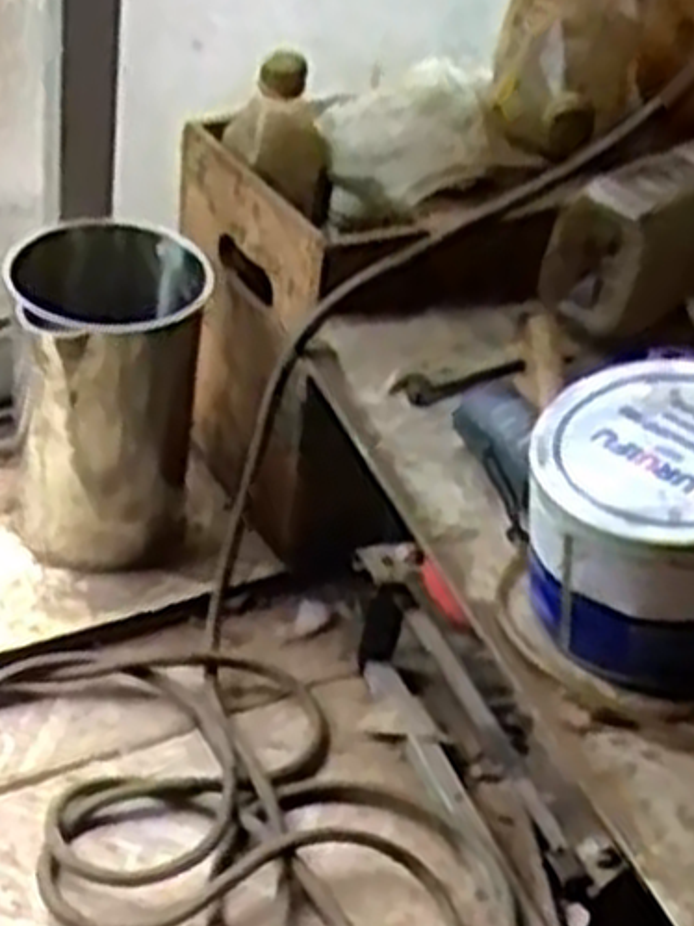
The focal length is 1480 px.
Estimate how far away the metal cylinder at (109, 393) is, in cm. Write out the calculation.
Endpoints: (107, 220), (107, 571)
Physical span ≈ 23.8 cm
Apparent span = 571 − 220 = 351 px
Distance = focal length × physical span ÷ apparent span = 1480 × 23.8 ÷ 351 = 100.4 cm
